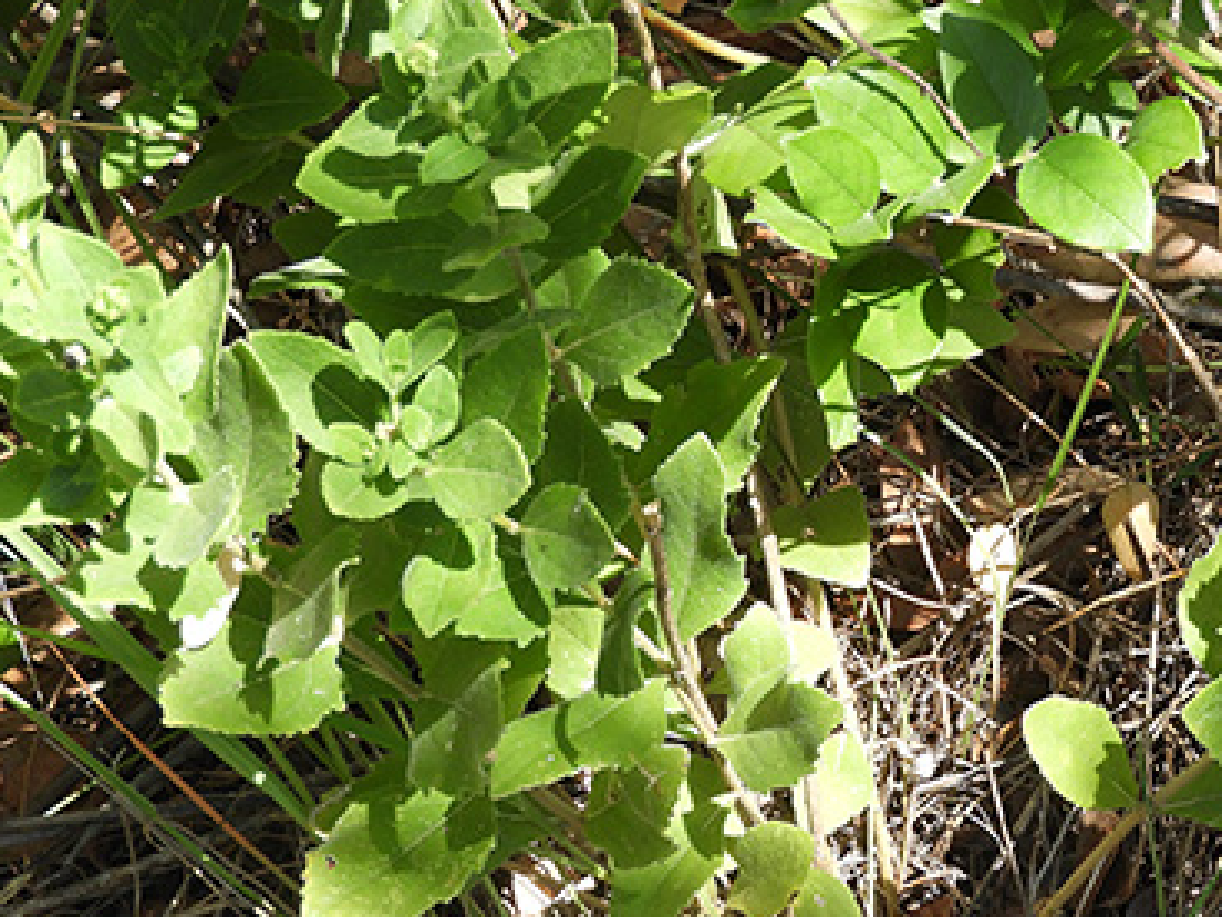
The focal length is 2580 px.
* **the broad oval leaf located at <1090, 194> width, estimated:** 0.03 m
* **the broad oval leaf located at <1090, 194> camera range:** 0.65 m
